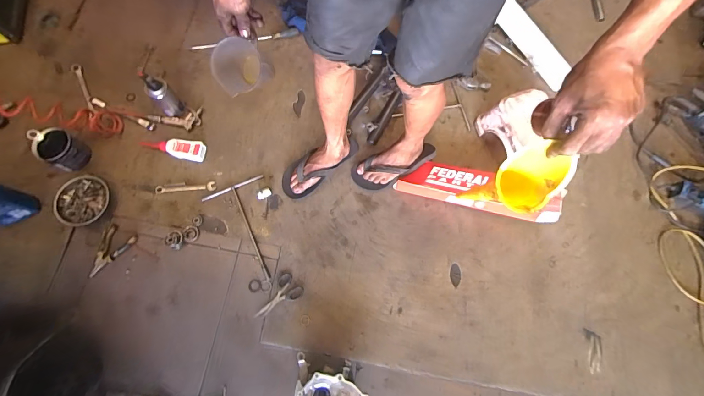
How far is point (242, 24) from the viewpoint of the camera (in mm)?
569

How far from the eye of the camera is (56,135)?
1038mm

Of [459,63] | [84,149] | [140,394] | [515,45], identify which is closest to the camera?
[459,63]

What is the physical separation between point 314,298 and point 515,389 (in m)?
0.628

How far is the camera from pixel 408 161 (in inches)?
41.20

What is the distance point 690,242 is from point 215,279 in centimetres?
153.6

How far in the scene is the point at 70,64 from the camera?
1250mm

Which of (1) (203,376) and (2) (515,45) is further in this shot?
(2) (515,45)

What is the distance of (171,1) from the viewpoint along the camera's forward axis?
1.325 m

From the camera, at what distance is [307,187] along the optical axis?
1027 millimetres

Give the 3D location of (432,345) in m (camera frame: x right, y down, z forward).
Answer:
(0.233, 0.428, 0.936)

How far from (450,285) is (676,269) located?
0.737 meters

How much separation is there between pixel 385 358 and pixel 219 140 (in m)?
0.876

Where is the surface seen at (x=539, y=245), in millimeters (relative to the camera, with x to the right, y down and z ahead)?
(599, 153, 1036)

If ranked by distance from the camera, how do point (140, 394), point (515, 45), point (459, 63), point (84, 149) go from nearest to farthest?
point (459, 63) < point (140, 394) < point (84, 149) < point (515, 45)

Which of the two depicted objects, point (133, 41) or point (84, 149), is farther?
point (133, 41)

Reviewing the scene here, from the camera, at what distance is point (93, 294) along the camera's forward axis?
3.273ft

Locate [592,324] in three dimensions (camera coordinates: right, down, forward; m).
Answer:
(0.719, 0.378, 0.968)

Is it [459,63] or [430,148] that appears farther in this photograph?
[430,148]

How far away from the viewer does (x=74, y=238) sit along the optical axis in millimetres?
1076

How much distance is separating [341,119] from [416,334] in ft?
2.131

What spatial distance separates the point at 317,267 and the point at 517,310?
620mm

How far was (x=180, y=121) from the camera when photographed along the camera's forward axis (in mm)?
1125
